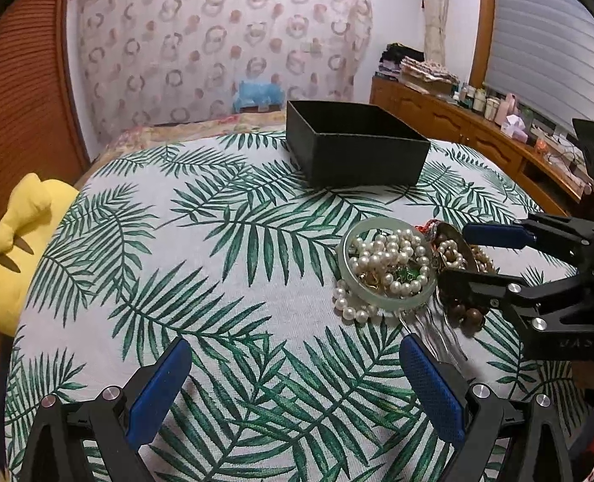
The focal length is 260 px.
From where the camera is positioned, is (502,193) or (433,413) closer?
(433,413)

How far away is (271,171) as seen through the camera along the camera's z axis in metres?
0.267

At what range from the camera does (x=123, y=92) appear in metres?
1.427

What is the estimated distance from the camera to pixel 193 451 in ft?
0.285

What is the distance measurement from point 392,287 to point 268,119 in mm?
1321

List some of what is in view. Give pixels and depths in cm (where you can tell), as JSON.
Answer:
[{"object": "jade bangle", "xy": [348, 274]}, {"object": "wooden dresser", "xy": [464, 122], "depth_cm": 114.8}, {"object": "leaf-print bedspread", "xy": [212, 252], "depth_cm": 18.1}, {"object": "yellow plush toy", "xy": [14, 248]}, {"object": "metal hair comb", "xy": [439, 336], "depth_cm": 14.0}, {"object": "open black box", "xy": [363, 160], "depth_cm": 23.3}]

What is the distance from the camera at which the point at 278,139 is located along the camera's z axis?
33.3 centimetres

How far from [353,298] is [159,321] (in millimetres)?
123

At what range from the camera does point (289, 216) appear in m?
0.214

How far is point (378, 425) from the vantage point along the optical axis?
0.103 meters

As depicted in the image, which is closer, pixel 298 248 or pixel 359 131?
pixel 298 248

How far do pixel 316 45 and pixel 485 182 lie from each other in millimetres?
1957

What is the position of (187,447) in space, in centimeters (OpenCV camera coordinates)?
(-5.5, 10.0, 8.8)

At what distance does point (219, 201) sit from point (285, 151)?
0.124 meters

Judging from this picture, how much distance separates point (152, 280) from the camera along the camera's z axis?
0.159 meters

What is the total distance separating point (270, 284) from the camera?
164 millimetres

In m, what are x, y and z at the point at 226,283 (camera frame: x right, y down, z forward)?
(-0.046, 0.027, 0.163)

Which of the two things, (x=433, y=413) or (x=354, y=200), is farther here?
(x=354, y=200)
